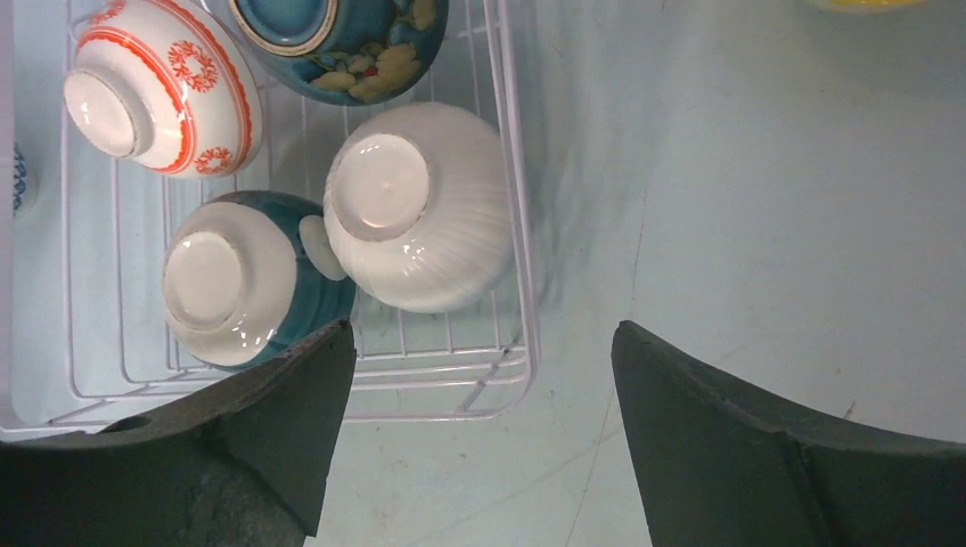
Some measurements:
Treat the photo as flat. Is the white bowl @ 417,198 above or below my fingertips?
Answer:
Above.
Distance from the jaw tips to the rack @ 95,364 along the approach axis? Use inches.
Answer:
4.5 in.
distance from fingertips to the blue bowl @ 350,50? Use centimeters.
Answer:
17.4 cm.
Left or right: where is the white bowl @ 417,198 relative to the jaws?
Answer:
Left.
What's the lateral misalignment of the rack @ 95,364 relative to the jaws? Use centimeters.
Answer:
32.5 cm to the left.
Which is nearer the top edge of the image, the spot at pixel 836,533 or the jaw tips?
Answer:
The jaw tips.
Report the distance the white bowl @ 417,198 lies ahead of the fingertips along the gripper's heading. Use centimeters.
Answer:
8.8 cm.
